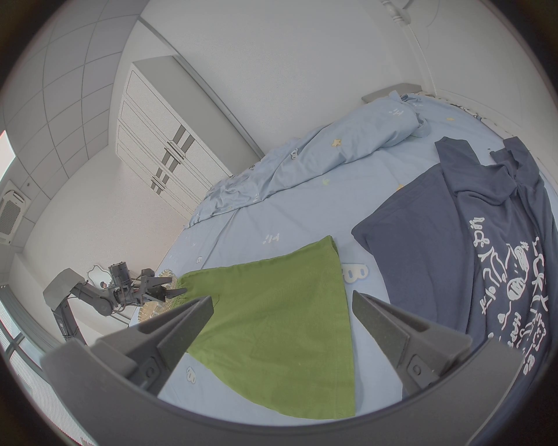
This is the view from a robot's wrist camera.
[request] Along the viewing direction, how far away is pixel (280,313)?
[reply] Approximately 0.224 metres
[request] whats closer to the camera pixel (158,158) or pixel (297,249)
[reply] Pixel (297,249)
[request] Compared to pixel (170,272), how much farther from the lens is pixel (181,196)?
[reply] Approximately 1.312 metres
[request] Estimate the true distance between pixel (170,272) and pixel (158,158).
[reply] Approximately 1.575 metres
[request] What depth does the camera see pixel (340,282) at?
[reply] Approximately 0.205 metres
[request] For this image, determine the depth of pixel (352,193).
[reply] Approximately 0.329 metres
